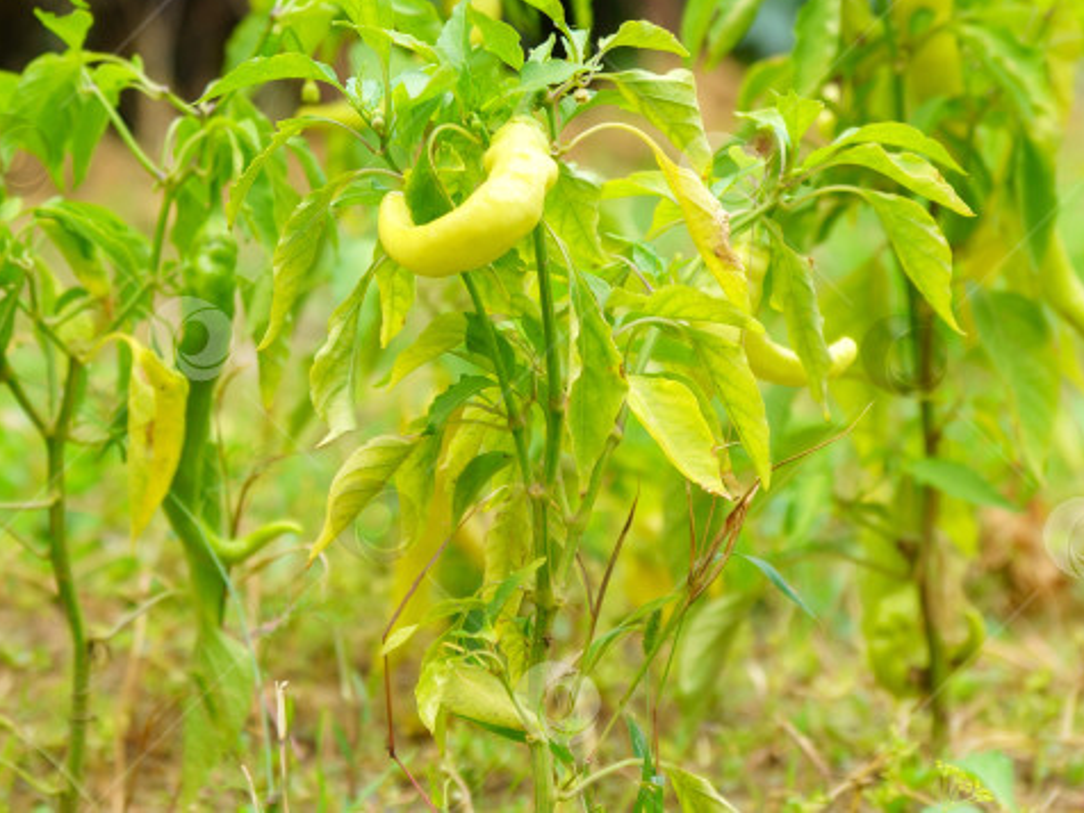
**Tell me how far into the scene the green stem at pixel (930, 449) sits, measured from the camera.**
About 1.49m from the camera.

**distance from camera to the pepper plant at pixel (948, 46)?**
Close to 1.44m.

